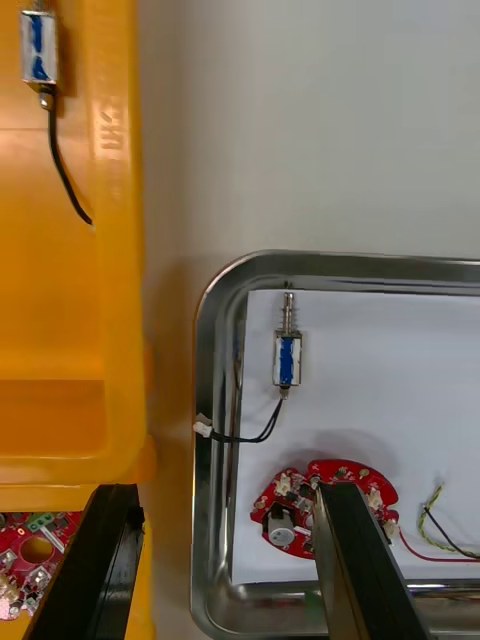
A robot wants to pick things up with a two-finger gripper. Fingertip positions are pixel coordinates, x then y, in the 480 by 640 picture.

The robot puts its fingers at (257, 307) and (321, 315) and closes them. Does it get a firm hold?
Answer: No

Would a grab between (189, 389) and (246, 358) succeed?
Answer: No

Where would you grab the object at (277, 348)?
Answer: [[252, 348], [316, 352]]

